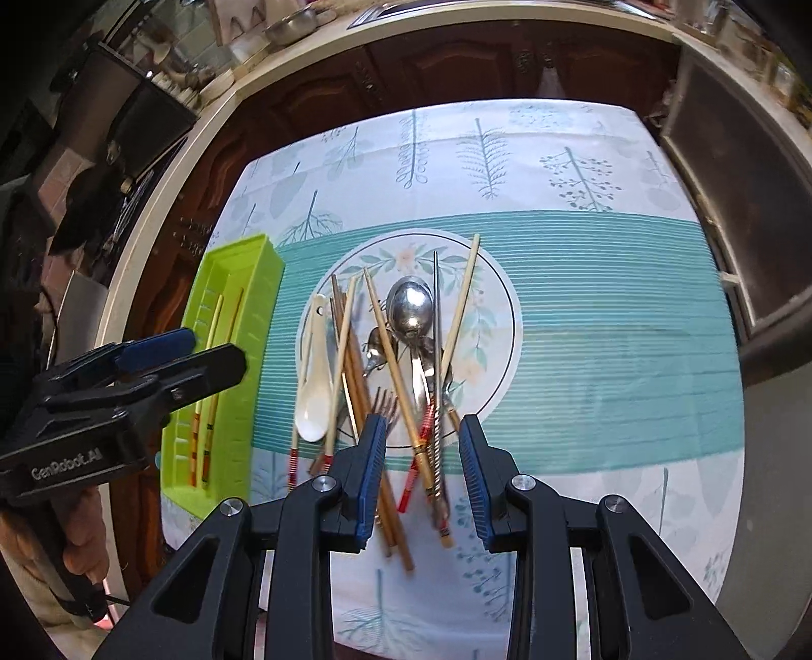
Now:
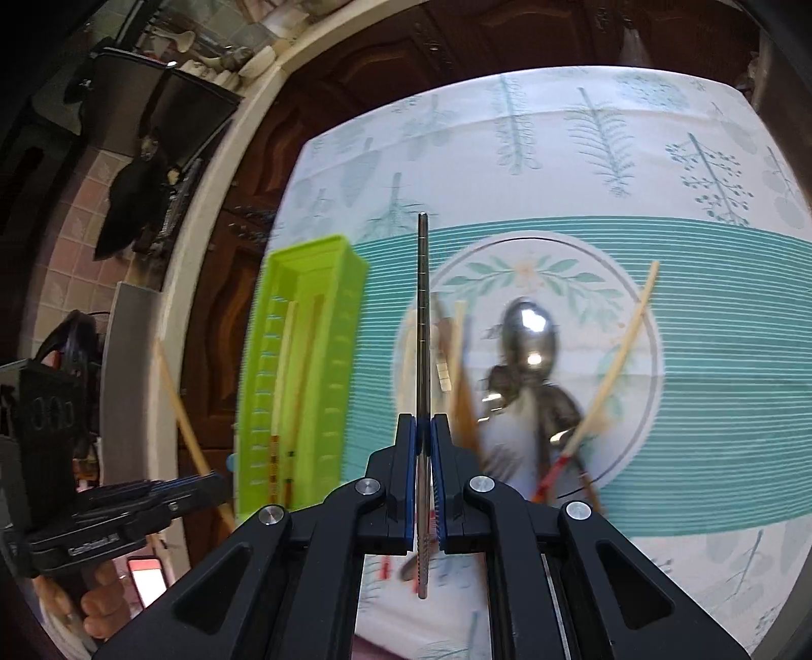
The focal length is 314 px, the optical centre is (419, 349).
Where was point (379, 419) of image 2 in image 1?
[284, 385]
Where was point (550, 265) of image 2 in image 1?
[425, 252]
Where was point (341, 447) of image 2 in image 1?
[253, 414]
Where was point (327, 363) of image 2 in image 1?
[244, 334]
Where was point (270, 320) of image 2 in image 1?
[201, 308]
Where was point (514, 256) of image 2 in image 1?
[397, 248]
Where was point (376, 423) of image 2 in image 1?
[282, 389]
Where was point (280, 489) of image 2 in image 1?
[199, 463]
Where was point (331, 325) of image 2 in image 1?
[250, 303]
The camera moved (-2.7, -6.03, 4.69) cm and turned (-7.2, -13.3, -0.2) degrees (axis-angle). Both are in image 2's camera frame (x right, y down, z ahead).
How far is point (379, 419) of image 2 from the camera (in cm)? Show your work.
Same point in image 1: (284, 385)
Lens distortion: too large to triangulate
Depth by eye ≈ 25.3 cm
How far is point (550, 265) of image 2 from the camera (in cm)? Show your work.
Same point in image 1: (425, 252)
Lens distortion: too large to triangulate
Depth by eye ≈ 20.8 cm
